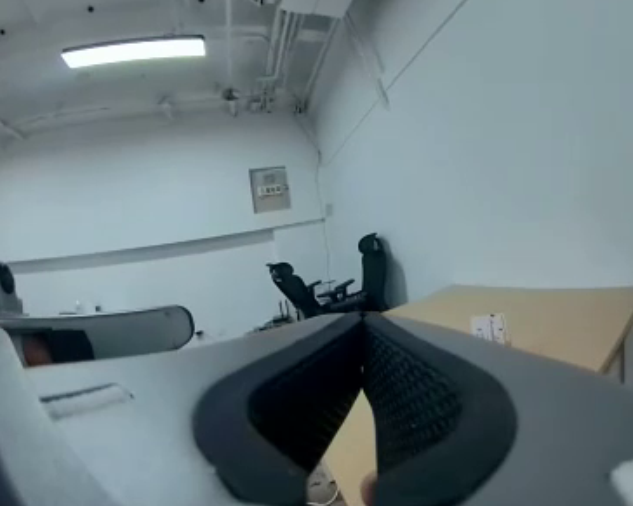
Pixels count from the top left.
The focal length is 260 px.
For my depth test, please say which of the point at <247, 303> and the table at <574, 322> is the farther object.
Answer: the point at <247, 303>
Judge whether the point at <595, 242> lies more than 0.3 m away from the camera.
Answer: yes
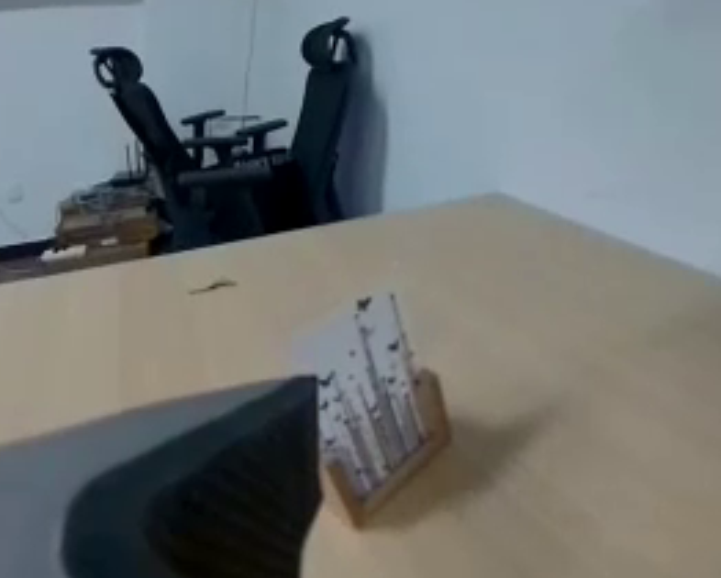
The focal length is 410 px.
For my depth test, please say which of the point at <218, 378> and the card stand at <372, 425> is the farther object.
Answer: the point at <218, 378>
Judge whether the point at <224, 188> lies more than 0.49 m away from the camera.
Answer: yes
